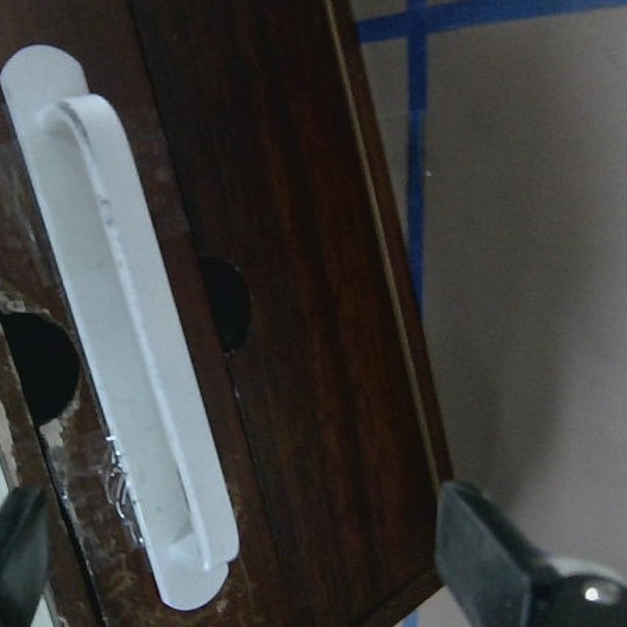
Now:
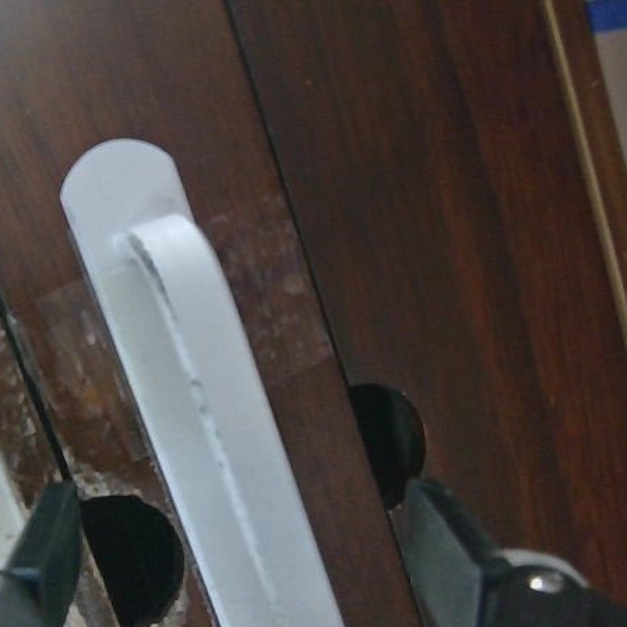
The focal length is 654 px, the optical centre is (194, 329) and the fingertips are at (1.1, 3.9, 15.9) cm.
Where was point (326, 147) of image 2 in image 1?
[186, 83]
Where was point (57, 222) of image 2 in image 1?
out of view
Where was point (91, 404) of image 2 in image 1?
[15, 237]
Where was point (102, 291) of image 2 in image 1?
[28, 151]
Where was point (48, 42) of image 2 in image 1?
out of view
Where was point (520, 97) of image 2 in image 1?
[313, 75]
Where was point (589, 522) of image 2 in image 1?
[360, 384]
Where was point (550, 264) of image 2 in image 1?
[333, 192]
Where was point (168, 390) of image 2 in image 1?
[75, 232]
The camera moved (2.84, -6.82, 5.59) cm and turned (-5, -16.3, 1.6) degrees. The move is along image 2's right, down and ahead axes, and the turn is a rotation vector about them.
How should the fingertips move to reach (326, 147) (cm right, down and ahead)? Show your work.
Match in image 1: (186, 83)
Lens distortion: small
Corrected for the turn = (186, 83) rotated by (5, 16.3, -1.6) degrees = (372, 2)
Parallax in y = 2 - 147 = -145 px
Pixels from centre = 2 - 329 = -327 px
Depth = (focal length * move down - pixels from centre * move ahead) / parallax = (654 * (-6.82) - (-327) * 5.59) / (-145) = (-4460.28 - (-1827.93)) / (-145) = -2632.35 / (-145) = 18.2 cm
Right of the camera = (x - centre x) * depth / focal length = (326 - 194) * 18.2 / 654 = 3.7 cm
Down from the camera = (y - centre y) * depth / focal length = (147 - 329) * 18.2 / 654 = -5.1 cm
From the fingertips = (right, down, depth) - fingertips = (3.7, -5.1, 18.2) - (1.1, 3.9, 15.9) = (2.6, -9.0, 2.3) cm
Would the fingertips close on that exact spot? no
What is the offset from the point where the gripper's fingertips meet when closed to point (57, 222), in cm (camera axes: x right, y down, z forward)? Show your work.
Match in image 1: out of view, so can't triangulate
Depth ~ 16.4 cm
Right of the camera = (x - centre x) * depth / focal length = (57 - 194) * 16.4 / 654 = -3.4 cm
Down from the camera = (y - centre y) * depth / focal length = (222 - 329) * 16.4 / 654 = -2.7 cm
From the fingertips = (right, down, depth) - fingertips = (-3.4, -2.7, 16.4) - (1.1, 3.9, 15.9) = (-4.5, -6.6, 0.5) cm
Would the fingertips close on that exact spot? no
